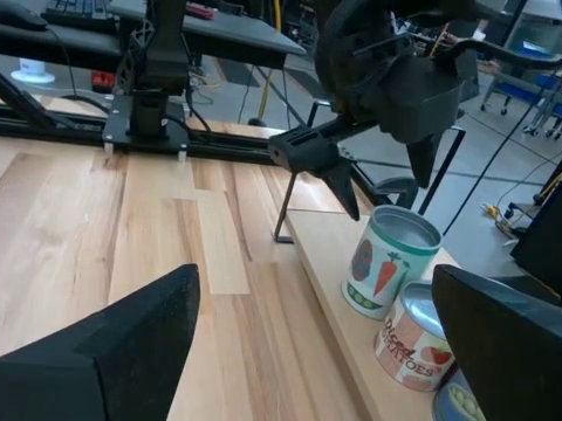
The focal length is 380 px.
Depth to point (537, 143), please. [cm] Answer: ~446.1 cm
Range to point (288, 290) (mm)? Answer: ~414 mm
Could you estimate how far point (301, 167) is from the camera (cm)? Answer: ~29.4 cm
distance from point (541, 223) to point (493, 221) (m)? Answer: ~0.600 m
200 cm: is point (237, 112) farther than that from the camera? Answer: Yes
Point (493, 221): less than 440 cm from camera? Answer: Yes
